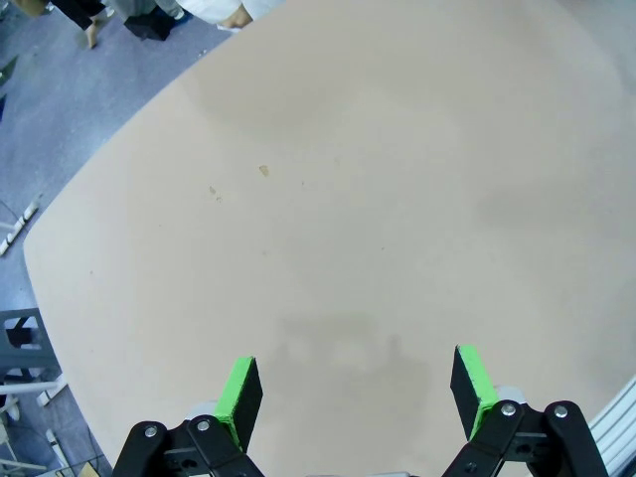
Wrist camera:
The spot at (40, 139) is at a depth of 1.670 m.
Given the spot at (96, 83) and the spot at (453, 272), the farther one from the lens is the spot at (96, 83).
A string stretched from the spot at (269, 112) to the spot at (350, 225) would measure 0.147 m.
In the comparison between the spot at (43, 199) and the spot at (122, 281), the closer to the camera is the spot at (122, 281).
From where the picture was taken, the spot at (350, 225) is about 0.322 m away.
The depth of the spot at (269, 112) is 0.356 m.
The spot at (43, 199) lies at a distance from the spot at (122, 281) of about 1.794 m.
